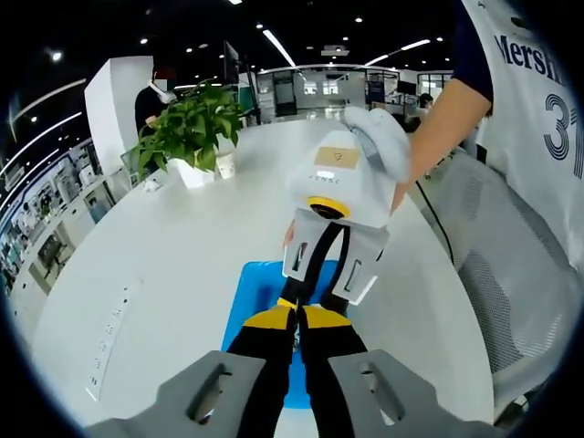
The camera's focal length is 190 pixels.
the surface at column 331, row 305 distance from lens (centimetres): 14.7
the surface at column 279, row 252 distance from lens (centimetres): 31.9
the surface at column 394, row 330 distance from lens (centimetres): 18.6
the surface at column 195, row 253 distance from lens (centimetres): 33.4
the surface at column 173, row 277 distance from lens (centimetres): 28.6
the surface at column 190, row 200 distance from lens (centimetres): 51.9
